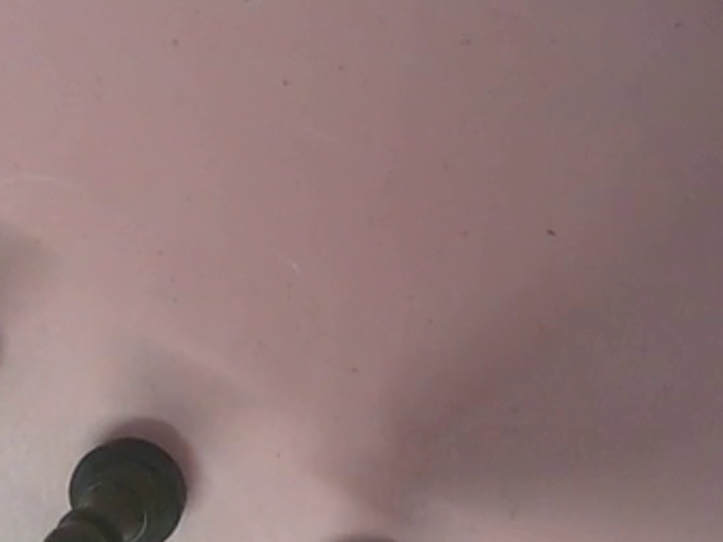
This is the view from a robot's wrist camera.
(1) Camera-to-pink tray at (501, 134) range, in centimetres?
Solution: ~10.1 cm.
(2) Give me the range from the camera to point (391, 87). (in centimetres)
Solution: ~10.1 cm.
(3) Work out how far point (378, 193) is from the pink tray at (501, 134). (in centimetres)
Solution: ~1.6 cm.
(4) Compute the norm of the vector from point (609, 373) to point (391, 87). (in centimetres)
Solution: ~4.5 cm.
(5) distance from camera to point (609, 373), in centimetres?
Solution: ~10.5 cm.
